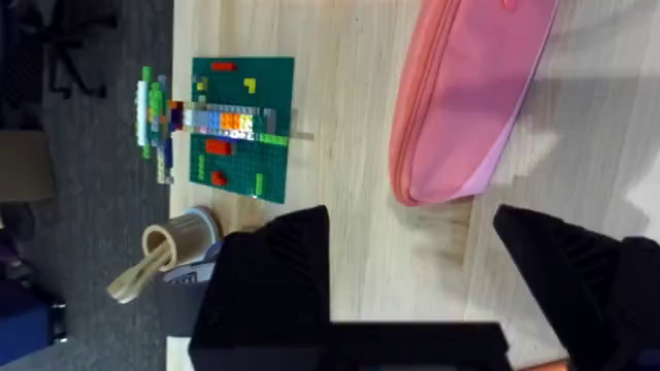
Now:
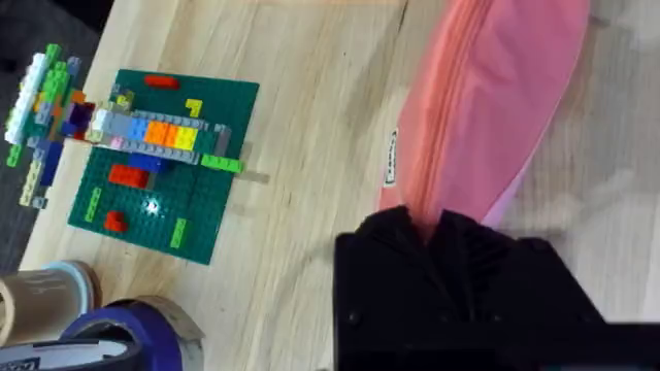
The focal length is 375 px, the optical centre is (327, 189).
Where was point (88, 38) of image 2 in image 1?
out of view
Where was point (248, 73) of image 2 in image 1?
[284, 46]
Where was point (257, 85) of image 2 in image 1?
[292, 58]
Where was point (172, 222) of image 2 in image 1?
[254, 175]
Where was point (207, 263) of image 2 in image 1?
[283, 202]
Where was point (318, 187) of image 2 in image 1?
[349, 139]
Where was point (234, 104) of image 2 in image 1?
[278, 78]
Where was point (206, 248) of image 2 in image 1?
[280, 192]
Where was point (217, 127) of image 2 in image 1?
[265, 111]
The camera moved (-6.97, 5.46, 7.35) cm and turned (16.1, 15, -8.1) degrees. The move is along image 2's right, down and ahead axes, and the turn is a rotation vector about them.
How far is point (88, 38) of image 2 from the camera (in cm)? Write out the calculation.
In image 1: out of view, so can't triangulate
Depth ≈ 168.1 cm
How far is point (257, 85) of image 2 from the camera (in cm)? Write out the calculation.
In image 1: (292, 58)
Lens distortion: small
With the camera's turn undone = (292, 58) rotated by (-16.1, -15, 8.1) degrees = (205, 154)
Shift in y = 154 - 85 = 69 px
Pixels from centre = 154 - 189 = -35 px
Depth = (focal length * move down - pixels from centre * move ahead) / shift = (375 * 5.46 - (-35) * 7.35) / 69 = (2047.5 - (-257.25)) / 69 = 2304.75 / 69 = 33.4 cm
